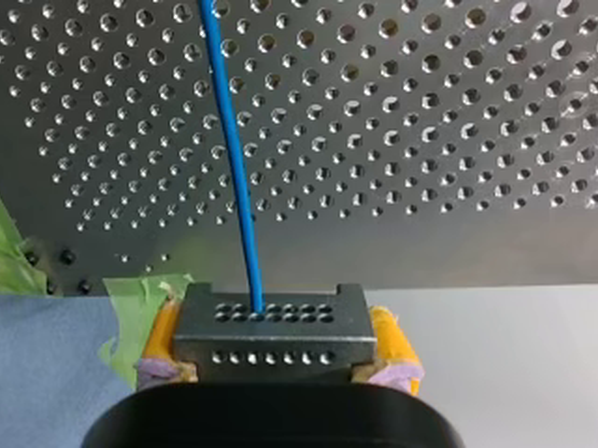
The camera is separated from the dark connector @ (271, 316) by 118 mm.
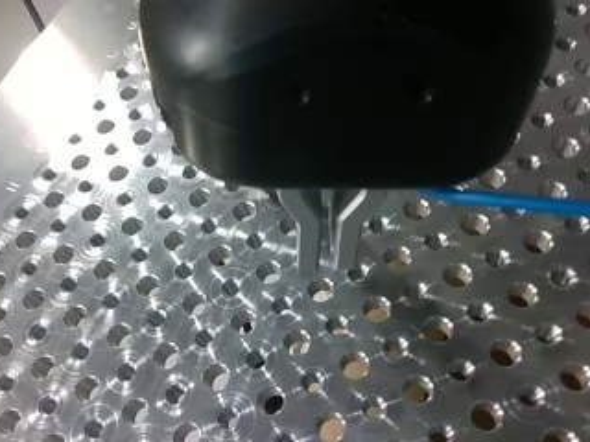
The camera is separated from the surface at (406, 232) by 195 mm.
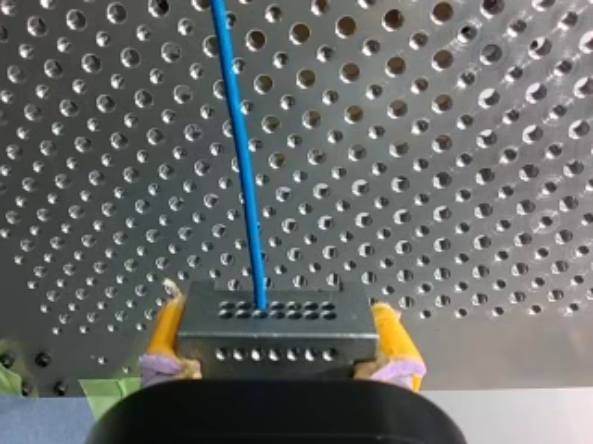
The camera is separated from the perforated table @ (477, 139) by 272 mm.
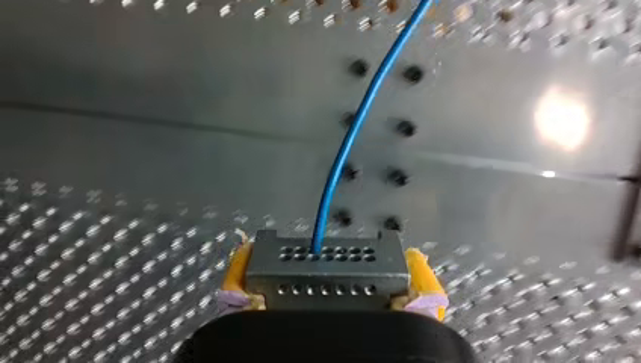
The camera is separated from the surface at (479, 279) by 279 mm.
